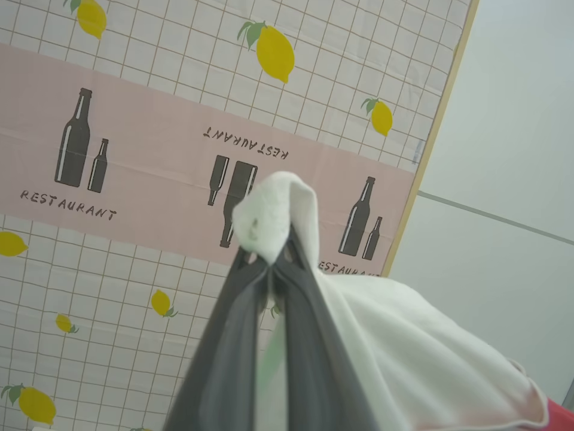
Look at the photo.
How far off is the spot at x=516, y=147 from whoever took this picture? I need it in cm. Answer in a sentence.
The distance between the lens and the spot at x=516, y=147 is 94.5 cm.
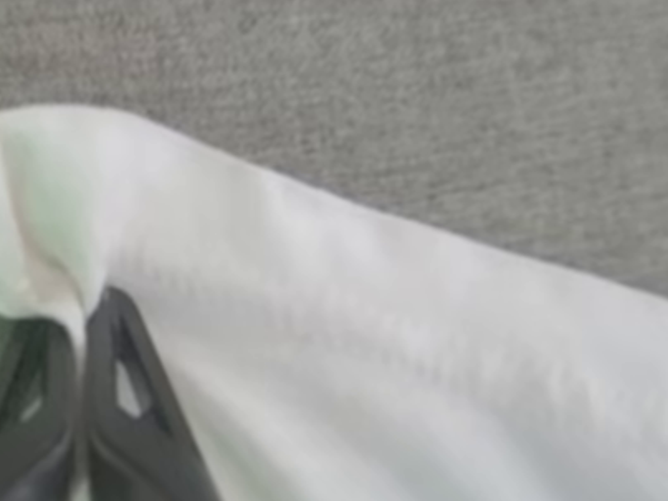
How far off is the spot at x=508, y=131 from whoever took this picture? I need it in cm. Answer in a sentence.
The distance between the lens and the spot at x=508, y=131 is 10.8 cm.
